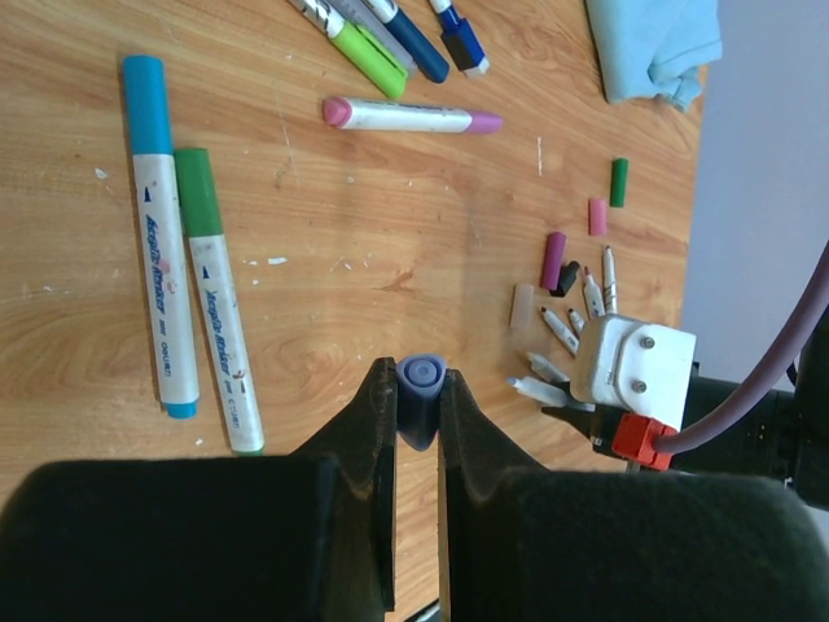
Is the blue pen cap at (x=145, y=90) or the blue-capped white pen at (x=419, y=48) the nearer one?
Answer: The blue pen cap.
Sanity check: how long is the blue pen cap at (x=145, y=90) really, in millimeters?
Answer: 30 mm.
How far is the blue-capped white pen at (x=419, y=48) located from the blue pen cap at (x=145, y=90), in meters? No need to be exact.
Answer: 0.14 m.
